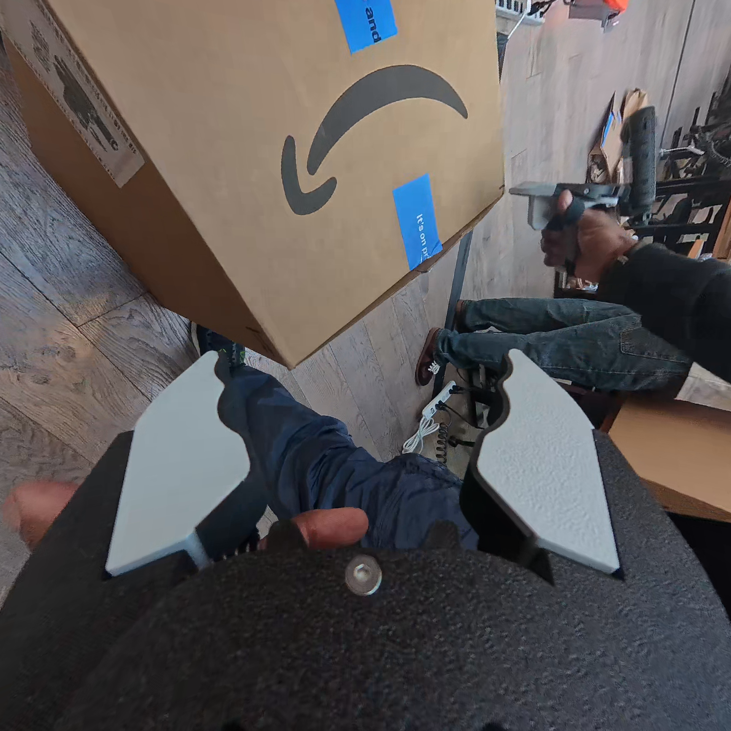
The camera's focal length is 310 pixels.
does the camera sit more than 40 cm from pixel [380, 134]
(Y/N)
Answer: N
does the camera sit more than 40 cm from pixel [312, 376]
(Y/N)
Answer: Y
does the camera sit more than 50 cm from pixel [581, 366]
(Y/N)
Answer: Y
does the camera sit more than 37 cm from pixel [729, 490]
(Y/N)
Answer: Y
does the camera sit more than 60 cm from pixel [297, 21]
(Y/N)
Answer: N
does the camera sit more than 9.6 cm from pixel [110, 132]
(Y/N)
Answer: Y
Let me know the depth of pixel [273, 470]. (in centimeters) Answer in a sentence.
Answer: In camera coordinates, pixel [273, 470] has a depth of 54.3 cm.
